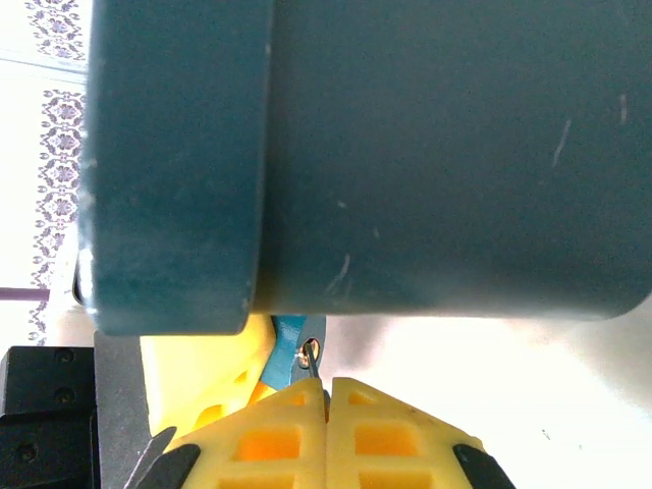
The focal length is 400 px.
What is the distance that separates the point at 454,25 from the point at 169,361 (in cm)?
9.9

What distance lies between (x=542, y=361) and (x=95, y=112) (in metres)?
0.115

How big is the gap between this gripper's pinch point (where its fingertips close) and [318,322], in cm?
2.8

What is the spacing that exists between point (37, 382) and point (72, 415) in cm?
1.6

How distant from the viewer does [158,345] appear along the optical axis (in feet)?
0.355

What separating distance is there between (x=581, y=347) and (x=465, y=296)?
0.053 meters

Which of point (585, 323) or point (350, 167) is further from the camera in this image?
point (585, 323)

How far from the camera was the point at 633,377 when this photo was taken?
89 millimetres

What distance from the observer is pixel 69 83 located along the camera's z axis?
0.710 metres

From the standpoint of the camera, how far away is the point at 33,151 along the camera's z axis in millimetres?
664

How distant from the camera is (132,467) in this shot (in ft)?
0.345

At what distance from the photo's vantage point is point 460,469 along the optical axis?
0.188ft

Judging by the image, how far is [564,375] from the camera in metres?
0.102

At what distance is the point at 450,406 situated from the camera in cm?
13.9

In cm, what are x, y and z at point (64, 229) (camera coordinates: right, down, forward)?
(-43.3, -3.2, 65.8)

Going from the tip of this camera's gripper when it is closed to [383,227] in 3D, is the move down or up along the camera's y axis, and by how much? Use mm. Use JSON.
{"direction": "up", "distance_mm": 38}

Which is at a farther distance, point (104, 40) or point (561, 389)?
point (561, 389)

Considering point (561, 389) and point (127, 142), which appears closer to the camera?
point (127, 142)

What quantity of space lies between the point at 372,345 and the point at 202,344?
0.095 m

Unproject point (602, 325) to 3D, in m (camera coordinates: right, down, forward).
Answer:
(0.066, 0.018, 0.094)

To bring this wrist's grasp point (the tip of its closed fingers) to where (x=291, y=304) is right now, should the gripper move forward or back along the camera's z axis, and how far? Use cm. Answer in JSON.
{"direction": "back", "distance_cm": 3.1}

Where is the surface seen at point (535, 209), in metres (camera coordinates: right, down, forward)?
(0.033, -0.006, 0.063)

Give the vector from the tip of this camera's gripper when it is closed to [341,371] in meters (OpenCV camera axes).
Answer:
(0.007, 0.029, 0.116)

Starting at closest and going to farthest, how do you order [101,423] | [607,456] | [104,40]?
[104,40] → [607,456] → [101,423]

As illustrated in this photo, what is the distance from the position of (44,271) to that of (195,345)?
26.24 inches

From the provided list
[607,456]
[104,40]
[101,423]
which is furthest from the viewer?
[101,423]

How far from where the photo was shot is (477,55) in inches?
2.14
